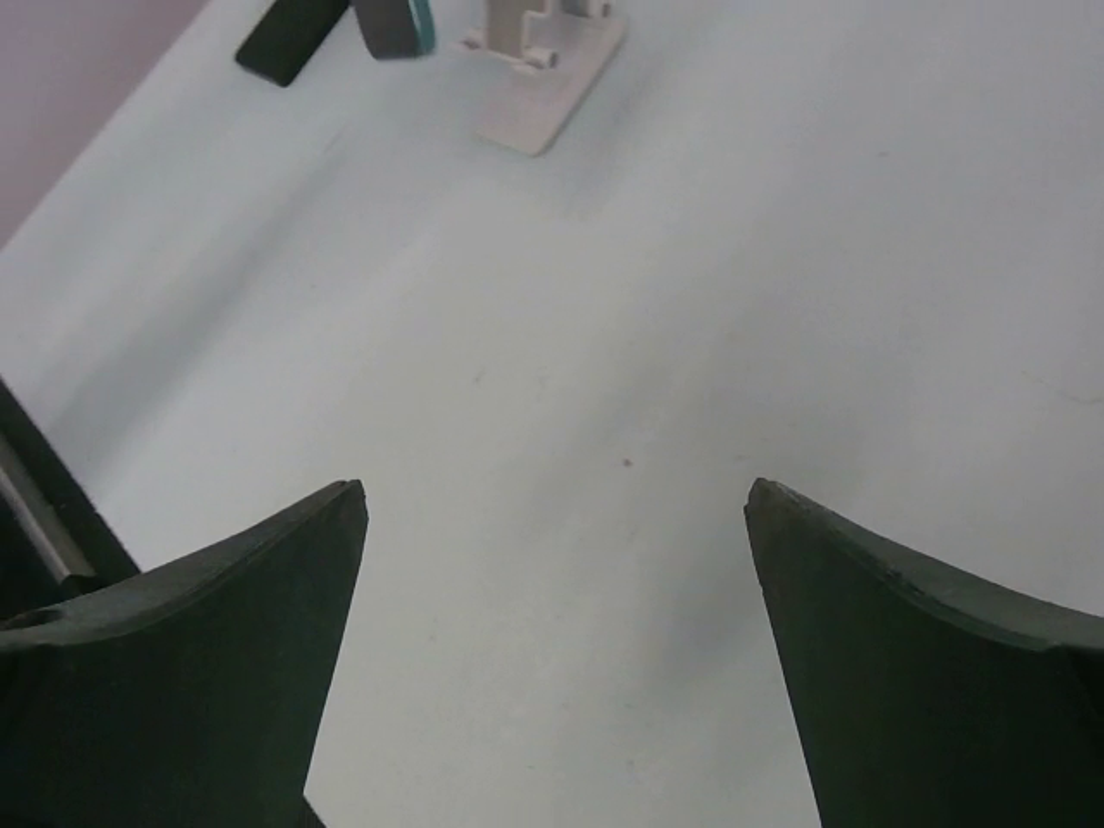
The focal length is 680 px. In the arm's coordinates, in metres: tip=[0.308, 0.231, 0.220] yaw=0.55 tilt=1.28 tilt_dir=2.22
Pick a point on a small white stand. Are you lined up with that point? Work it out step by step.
Small white stand: at (535, 102)
Where the gripper would land if lowered straight down: (684, 595)
Offset right in the picture ≈ -0.074 m
Offset up in the picture ≈ 0.317 m
Picture right, in the arm's axes = (cos(yaw), sin(yaw)) = (cos(0.55), sin(0.55)) = (0.853, 0.523)
Picture up, in the arm's axes = (-sin(yaw), cos(yaw)) = (-0.523, 0.853)
Move = offset right · picture right + offset up · picture up = -0.074 · (0.853, 0.523) + 0.317 · (-0.523, 0.853) = (-0.229, 0.232) m
Goal = tip + move = (0.308, 0.231) + (-0.229, 0.232) = (0.079, 0.463) m
Length of the move = √((-0.229)² + 0.232²) = 0.326 m
Lined up (within 0.02 m)? 0.326 ≥ 0.02, so no
